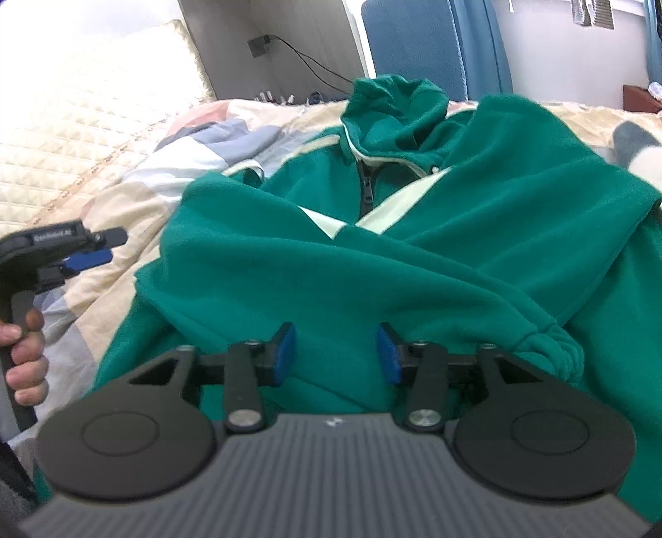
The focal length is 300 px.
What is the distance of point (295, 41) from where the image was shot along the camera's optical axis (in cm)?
112.3

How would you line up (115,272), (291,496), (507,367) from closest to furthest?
(291,496), (507,367), (115,272)

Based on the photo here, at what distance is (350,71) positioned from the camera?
115.8cm

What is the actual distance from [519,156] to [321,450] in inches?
12.08

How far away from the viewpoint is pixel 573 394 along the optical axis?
0.177 ft

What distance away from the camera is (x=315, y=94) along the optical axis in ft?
3.92

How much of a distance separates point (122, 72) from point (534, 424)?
3.693 feet

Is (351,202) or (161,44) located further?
(161,44)

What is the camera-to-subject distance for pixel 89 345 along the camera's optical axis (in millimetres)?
302

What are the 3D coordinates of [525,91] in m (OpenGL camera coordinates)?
(1.241, 1.100, -1.537)

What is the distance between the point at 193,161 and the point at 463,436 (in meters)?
0.59

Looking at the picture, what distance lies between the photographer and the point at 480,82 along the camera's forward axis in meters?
1.55

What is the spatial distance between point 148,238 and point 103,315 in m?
0.16

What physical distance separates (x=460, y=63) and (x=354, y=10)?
1.615 feet

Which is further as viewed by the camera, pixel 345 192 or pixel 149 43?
pixel 149 43

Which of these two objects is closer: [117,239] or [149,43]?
[117,239]

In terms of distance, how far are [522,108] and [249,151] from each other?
516 millimetres

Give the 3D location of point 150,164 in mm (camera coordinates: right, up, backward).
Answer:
(-334, 174, -475)

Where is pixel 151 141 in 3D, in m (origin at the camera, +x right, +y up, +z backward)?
(-0.582, 0.375, -0.814)

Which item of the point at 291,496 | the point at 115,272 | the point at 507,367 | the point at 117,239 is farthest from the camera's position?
the point at 115,272

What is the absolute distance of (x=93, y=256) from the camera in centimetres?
22.3

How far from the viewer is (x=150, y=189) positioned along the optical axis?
462mm

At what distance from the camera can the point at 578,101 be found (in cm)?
137.1
